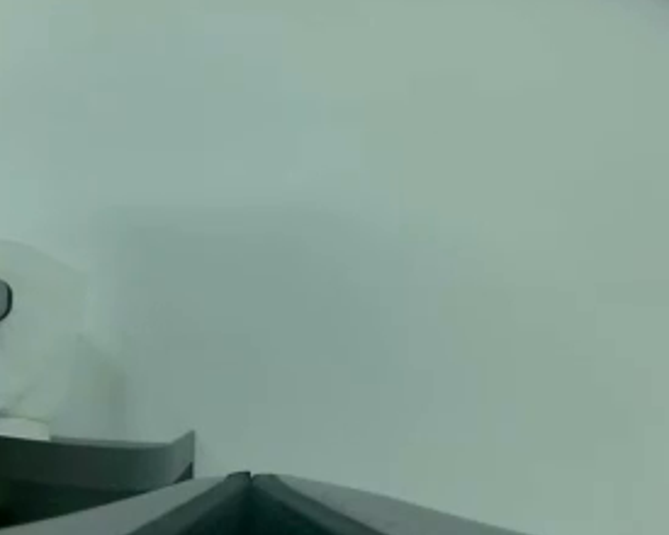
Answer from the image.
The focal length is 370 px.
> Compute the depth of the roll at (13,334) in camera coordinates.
From where the picture was taken, the roll at (13,334) is about 15.7 centimeters away.
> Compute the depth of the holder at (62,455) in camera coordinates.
From where the picture was taken, the holder at (62,455) is about 12.7 centimeters away.
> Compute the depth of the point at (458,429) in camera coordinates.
From where the picture was taken, the point at (458,429) is about 27.3 centimeters away.
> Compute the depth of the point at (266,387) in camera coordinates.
From where the picture was taken, the point at (266,387) is about 24.9 centimeters away.
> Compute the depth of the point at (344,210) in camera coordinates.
From where the picture was taken, the point at (344,210) is about 31.1 centimeters away.
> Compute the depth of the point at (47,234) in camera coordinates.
From where the picture was taken, the point at (47,234) is about 24.5 centimeters away.
